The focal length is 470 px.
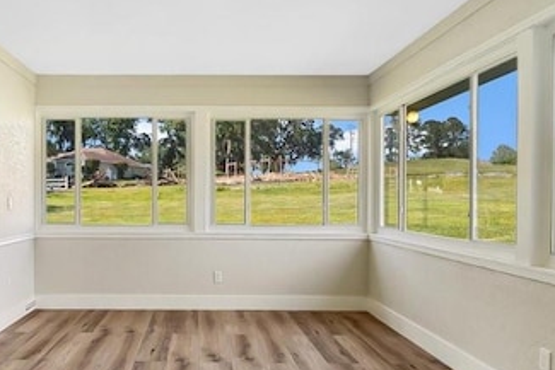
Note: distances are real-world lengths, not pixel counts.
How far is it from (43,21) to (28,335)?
261 cm

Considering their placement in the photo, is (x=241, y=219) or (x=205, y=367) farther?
(x=241, y=219)

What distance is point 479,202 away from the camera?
11.7 feet

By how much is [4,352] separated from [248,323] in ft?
7.13

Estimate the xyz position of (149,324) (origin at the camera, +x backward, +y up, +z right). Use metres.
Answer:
(-4.22, -1.33, -1.23)

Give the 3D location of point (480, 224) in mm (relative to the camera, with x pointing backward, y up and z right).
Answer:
(-3526, -290, 1371)

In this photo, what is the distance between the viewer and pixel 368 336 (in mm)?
4199

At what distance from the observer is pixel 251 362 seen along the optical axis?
11.1 ft

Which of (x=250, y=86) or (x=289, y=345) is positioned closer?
(x=289, y=345)

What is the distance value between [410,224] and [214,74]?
2.46 m

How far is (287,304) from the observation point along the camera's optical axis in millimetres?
5000

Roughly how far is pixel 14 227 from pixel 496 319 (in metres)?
4.05

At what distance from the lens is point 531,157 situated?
2.90 m

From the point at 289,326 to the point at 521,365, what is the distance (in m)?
2.04

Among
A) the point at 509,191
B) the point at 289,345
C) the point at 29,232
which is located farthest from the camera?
the point at 29,232

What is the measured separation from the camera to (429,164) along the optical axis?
4299 mm

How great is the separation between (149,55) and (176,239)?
191 centimetres

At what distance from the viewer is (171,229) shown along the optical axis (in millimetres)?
4991

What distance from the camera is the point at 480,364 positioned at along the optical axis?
10.4ft

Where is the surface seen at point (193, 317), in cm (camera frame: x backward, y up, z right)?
(-453, -134, -86)

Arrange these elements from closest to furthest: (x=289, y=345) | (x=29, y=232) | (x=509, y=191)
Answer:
(x=509, y=191) < (x=289, y=345) < (x=29, y=232)

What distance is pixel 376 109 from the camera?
513 centimetres

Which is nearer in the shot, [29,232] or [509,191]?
[509,191]
